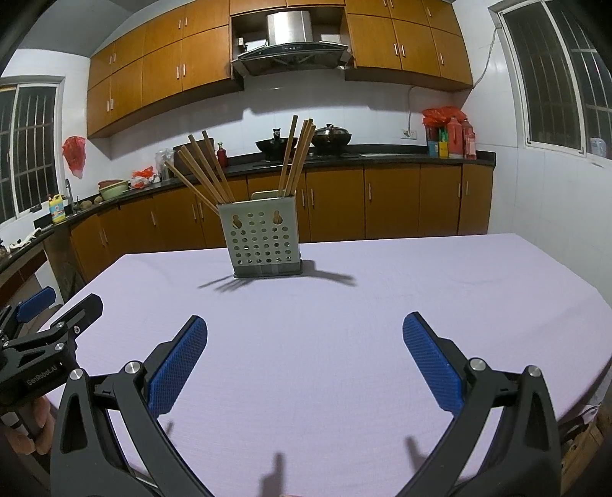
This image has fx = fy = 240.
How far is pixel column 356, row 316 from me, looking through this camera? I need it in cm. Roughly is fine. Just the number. 32
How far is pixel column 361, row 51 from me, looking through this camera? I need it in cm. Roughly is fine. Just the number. 130
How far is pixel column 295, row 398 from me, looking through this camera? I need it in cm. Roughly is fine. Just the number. 20
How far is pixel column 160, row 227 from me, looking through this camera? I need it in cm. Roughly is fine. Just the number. 159
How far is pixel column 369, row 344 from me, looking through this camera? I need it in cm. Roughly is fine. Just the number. 27
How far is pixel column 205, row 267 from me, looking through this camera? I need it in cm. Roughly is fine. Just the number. 49
